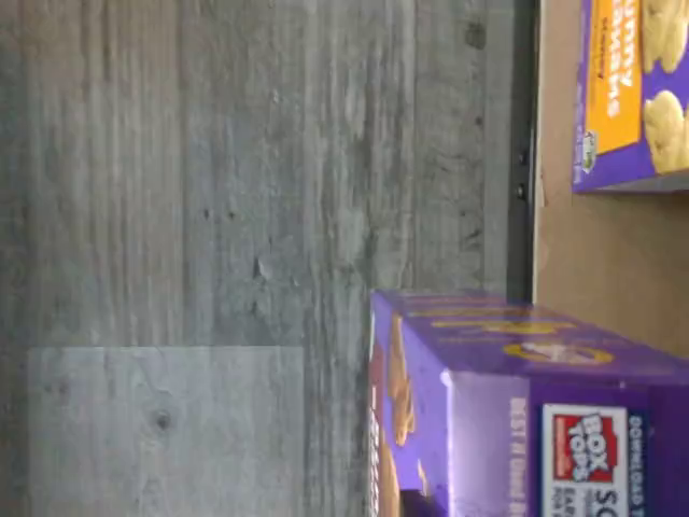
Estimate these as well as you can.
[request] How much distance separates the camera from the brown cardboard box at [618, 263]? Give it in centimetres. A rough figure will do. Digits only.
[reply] 38
